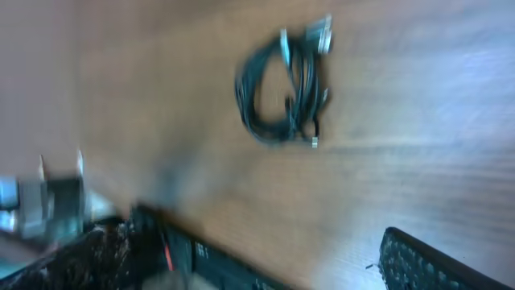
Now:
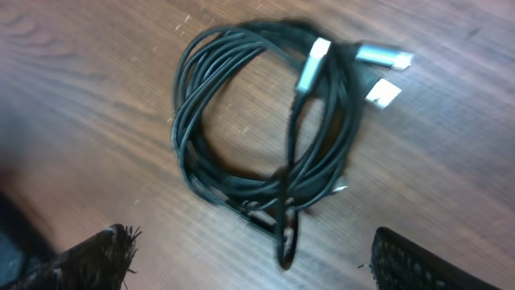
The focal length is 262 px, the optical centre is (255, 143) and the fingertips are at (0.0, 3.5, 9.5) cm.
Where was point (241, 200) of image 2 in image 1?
[283, 130]
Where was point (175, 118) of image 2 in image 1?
[240, 109]
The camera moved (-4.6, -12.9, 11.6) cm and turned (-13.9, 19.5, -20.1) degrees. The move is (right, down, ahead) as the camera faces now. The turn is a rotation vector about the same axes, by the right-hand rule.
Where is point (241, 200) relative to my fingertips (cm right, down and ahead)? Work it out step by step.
Match in image 1: (283, 130)
Lens distortion: small
With the camera's turn undone = (283, 130) rotated by (13.9, -19.5, 20.1) degrees = (208, 59)
Shift in y = 59 - 200 = -141 px
Pixels from centre = 59 - 143 = -84 px
Depth = (focal length * move down - pixels from centre * move ahead) / shift = (262 * (-12.9) - (-84) * 11.6) / (-141) = (-3379.8 - (-974.4)) / (-141) = -2405.4 / (-141) = 17.1 cm
Right of the camera = (x - centre x) * depth / focal length = (241 - 255) * 17.1 / 262 = -0.9 cm
Down from the camera = (y - centre y) * depth / focal length = (200 - 143) * 17.1 / 262 = 3.7 cm
From the fingertips = (right, down, depth) - fingertips = (-0.9, 3.7, 17.1) - (0.0, 3.5, 9.5) = (-0.9, 0.2, 7.6) cm
Would closing now pinch that exact spot? no
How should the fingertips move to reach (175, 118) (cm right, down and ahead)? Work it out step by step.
Match in image 1: (240, 109)
Lens distortion: small
With the camera's turn undone = (240, 109) rotated by (13.9, -19.5, 20.1) degrees = (170, 16)
Shift in y = 16 - 118 = -102 px
Pixels from centre = 16 - 143 = -127 px
Depth = (focal length * move down - pixels from centre * move ahead) / shift = (262 * (-12.9) - (-127) * 11.6) / (-102) = (-3379.8 - (-1473.2)) / (-102) = -1906.6 / (-102) = 18.7 cm
Right of the camera = (x - centre x) * depth / focal length = (175 - 255) * 18.7 / 262 = -5.7 cm
Down from the camera = (y - centre y) * depth / focal length = (118 - 143) * 18.7 / 262 = -1.8 cm
From the fingertips = (right, down, depth) - fingertips = (-5.7, -1.8, 18.7) - (0.0, 3.5, 9.5) = (-5.7, -5.3, 9.2) cm
Would closing now pinch that exact spot? no
